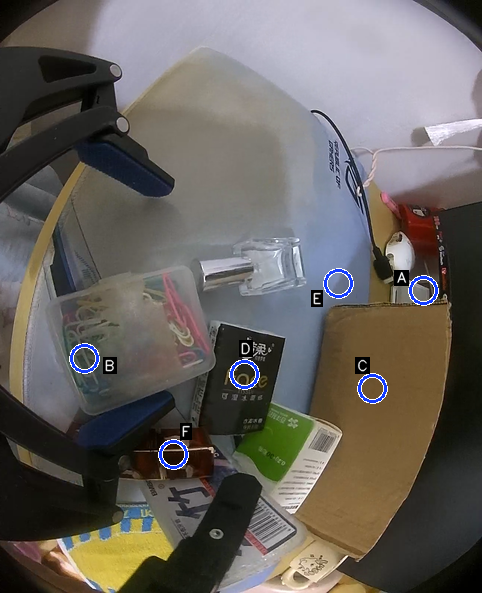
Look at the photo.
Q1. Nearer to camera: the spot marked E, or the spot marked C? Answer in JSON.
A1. {"result": "spot marked C"}

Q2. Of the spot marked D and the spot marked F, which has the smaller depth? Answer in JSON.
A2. {"result": "spot marked F"}

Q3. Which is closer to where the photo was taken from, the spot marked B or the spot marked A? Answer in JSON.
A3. {"result": "spot marked B"}

